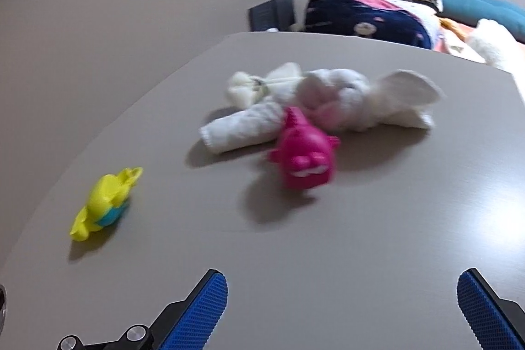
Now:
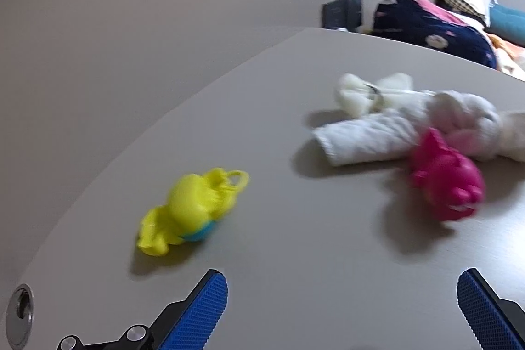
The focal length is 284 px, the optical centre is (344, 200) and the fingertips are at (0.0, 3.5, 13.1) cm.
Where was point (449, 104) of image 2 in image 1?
[313, 82]
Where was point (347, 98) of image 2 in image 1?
[233, 94]
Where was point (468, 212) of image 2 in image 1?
[319, 179]
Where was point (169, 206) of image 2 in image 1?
[89, 200]
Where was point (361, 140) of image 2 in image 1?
[234, 128]
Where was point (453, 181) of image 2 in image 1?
[294, 150]
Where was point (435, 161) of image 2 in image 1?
[285, 136]
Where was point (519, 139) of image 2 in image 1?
[391, 103]
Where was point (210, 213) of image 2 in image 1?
[111, 201]
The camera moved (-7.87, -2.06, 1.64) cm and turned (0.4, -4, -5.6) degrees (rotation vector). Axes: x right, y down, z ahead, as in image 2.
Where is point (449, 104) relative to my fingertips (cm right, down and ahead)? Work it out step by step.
In image 1: (313, 82)
Lens distortion: too large to triangulate
Depth by eye ~ 19.3 cm
Right of the camera ~ 7.8 cm
Down from the camera ~ -7.2 cm
Offset = (right, down, depth) - fingertips = (7.8, -7.2, 19.3) - (0.0, 3.5, 13.1) = (7.8, -10.7, 6.2) cm
Between the fingers? no
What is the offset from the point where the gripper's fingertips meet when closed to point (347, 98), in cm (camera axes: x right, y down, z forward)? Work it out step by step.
In image 1: (233, 94)
Lens distortion: too large to triangulate
Depth by eye ~ 22.9 cm
Right of the camera ~ 0.2 cm
Down from the camera ~ -8.6 cm
Offset = (right, down, depth) - fingertips = (0.2, -8.6, 22.9) - (0.0, 3.5, 13.1) = (0.2, -12.1, 9.8) cm
Between the fingers? no
